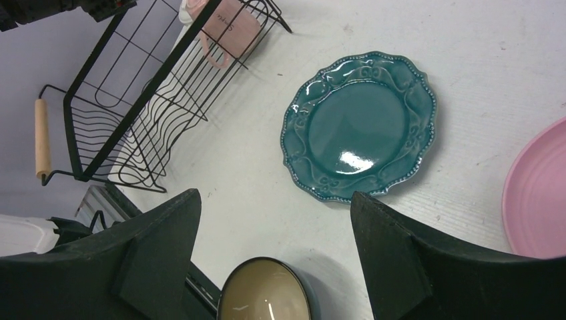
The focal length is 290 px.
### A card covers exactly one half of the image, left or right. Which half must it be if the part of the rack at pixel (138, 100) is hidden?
Left

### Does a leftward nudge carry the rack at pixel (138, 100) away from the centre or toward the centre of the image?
Away from the centre

